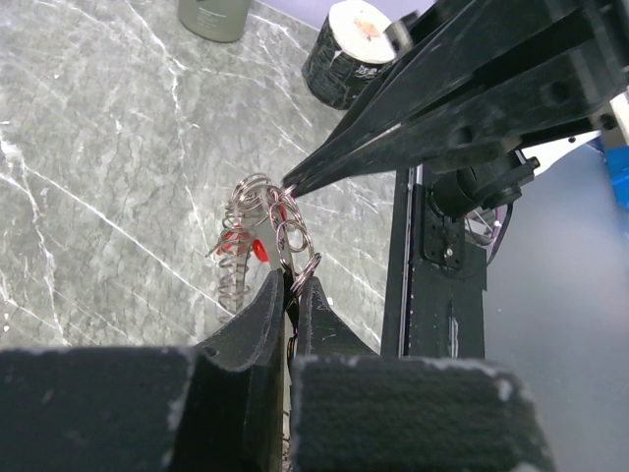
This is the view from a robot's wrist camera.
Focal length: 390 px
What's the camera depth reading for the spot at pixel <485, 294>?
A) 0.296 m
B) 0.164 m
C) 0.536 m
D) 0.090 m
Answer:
C
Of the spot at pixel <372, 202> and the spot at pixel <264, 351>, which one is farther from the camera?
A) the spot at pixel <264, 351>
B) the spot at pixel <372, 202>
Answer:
B
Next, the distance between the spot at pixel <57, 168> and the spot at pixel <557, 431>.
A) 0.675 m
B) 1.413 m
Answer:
A
